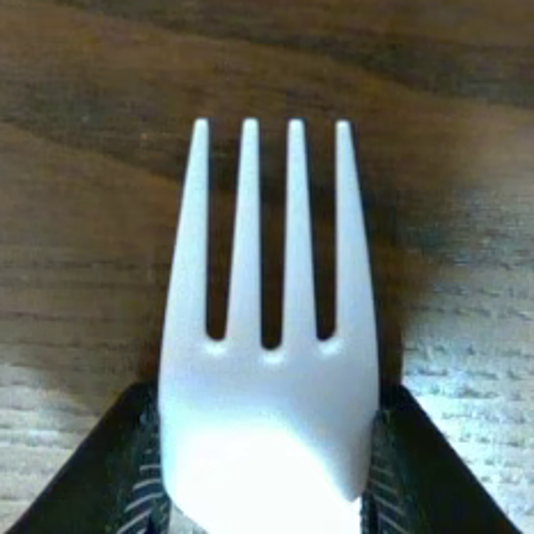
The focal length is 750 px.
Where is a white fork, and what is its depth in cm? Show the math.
Pixel: (267, 411)
Endpoints: (163, 347), (374, 347)
Size in pixels = 374 − 163 = 211 px
Physical size ≈ 2.5 cm
Depth = focal length × physical size ÷ size in pixels = 750 × 2.5 ÷ 211 = 8.9 cm
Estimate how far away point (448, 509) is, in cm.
6.2
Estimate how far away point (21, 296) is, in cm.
9.0
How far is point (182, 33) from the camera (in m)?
0.079
